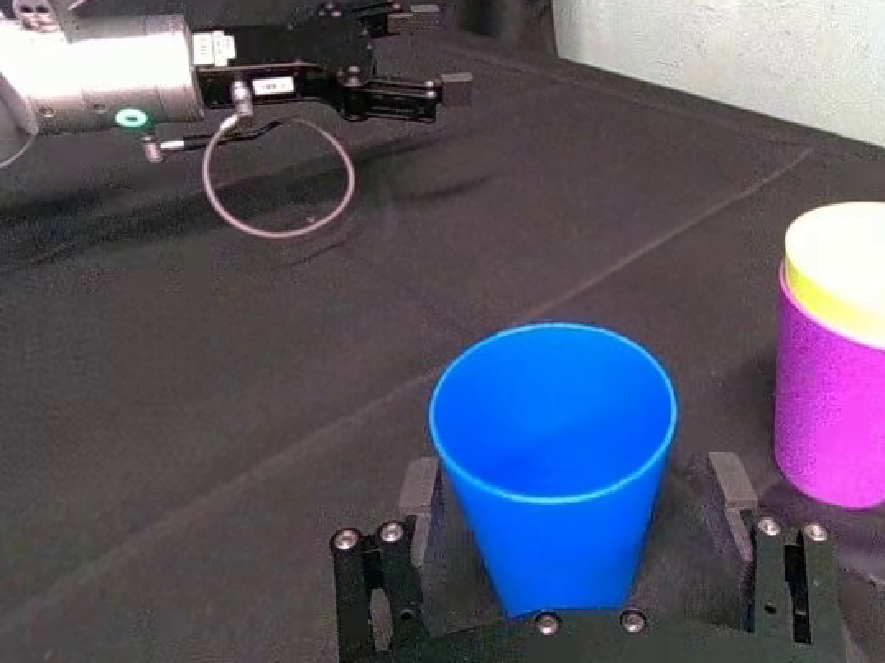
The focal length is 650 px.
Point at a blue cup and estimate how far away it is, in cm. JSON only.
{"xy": [553, 415], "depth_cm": 21.0}
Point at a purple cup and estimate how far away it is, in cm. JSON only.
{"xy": [861, 408], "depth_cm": 19.4}
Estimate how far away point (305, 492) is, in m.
0.248
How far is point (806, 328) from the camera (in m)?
0.193
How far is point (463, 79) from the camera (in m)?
0.373
